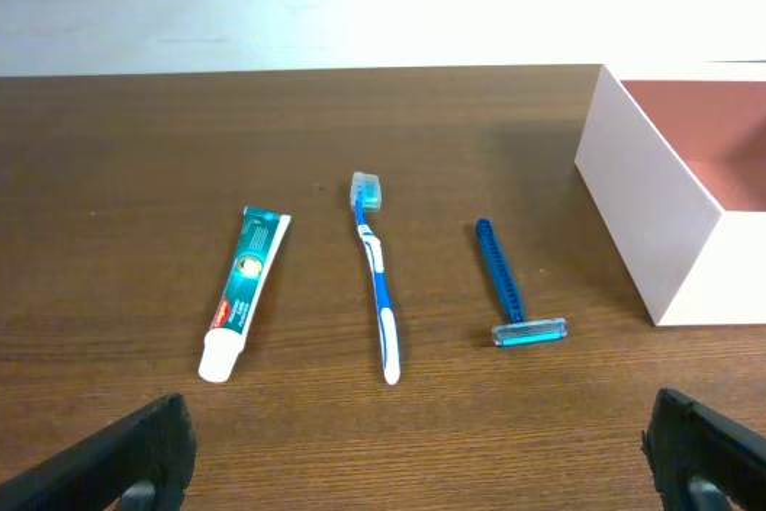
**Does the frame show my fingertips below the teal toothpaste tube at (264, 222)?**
Yes.

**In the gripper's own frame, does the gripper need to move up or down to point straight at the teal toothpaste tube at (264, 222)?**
In the gripper frame, the vertical direction toward the teal toothpaste tube at (264, 222) is down.

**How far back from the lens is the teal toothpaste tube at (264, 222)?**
The distance between the lens and the teal toothpaste tube is 34.0 centimeters.

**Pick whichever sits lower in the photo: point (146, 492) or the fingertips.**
Point (146, 492) is lower in the photo.

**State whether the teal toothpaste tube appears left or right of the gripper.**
To line up with the teal toothpaste tube, the gripper must shift left.

